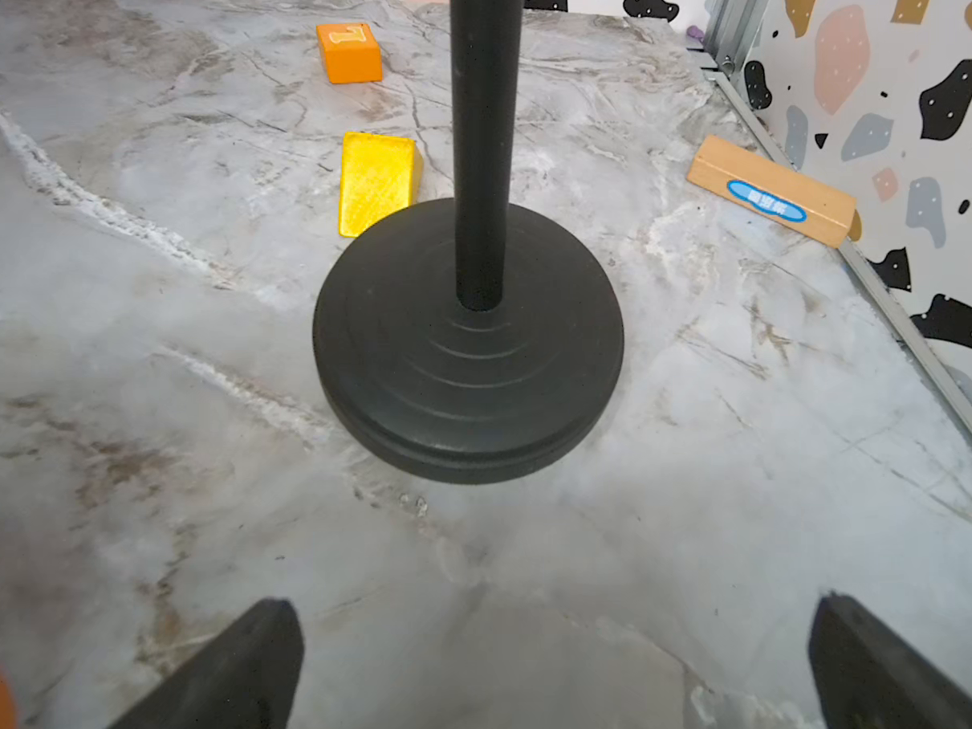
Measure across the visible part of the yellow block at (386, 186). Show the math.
Real size ≈ 3.1 cm
Edges: (341, 184), (416, 188)
Size in the image = √((416 − 341)² + (188 − 184)²) = 75 px
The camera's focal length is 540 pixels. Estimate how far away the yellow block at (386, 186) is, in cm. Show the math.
Distance = focal length × real size / size in the image = 540 × 3.1 / 75 = 22.3 cm
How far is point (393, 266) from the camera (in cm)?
19.8
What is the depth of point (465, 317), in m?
0.187
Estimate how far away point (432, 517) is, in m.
0.167
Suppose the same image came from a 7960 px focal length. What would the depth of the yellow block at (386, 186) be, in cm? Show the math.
Distance = focal length × real size / size in the image = 7960 × 3.1 / 75 = 329.0 cm
